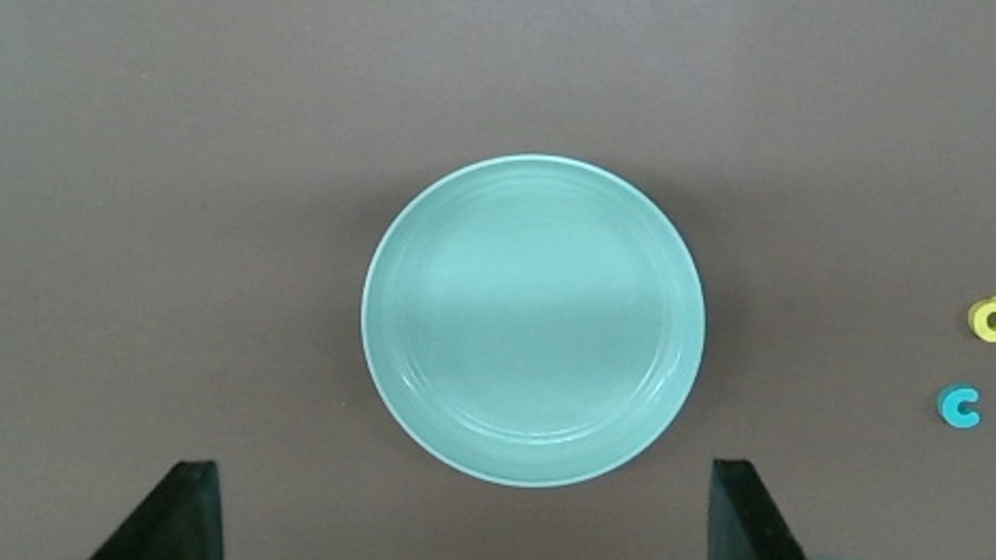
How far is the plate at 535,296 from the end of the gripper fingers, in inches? about 13 in
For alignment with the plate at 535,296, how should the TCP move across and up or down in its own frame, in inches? right by 1 in and down by 2 in
